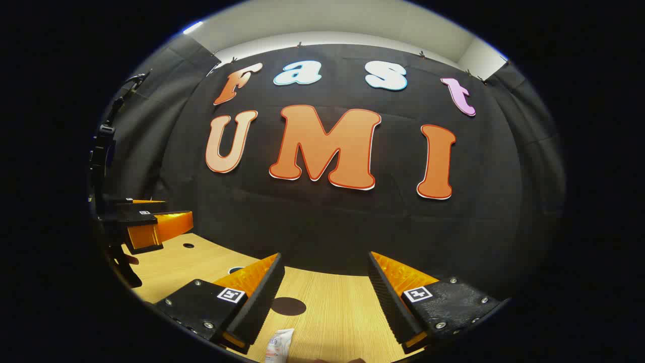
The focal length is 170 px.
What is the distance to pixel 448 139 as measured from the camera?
1.458ft

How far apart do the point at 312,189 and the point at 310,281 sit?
14.03 inches

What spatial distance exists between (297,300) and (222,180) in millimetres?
582

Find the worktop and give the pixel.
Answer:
(342, 312)

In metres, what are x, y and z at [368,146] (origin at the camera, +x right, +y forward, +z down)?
(0.139, 0.493, -0.143)

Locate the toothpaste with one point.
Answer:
[278,346]

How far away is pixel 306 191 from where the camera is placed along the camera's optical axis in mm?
528

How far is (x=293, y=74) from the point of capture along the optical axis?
0.57 metres

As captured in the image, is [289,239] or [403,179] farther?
[289,239]

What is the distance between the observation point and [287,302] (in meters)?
0.31

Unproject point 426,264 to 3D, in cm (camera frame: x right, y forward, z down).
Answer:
(39.6, 47.1, 34.6)

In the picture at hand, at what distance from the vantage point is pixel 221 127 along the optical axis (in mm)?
601

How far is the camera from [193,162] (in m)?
0.62

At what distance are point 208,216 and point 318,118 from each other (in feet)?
2.24

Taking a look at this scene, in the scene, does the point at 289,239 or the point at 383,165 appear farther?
the point at 289,239

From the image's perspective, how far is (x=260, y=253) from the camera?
1.860ft

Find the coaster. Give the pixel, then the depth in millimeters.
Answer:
[288,306], 292 millimeters

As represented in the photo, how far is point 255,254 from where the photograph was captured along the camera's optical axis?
57.2cm

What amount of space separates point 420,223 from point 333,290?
37.8cm
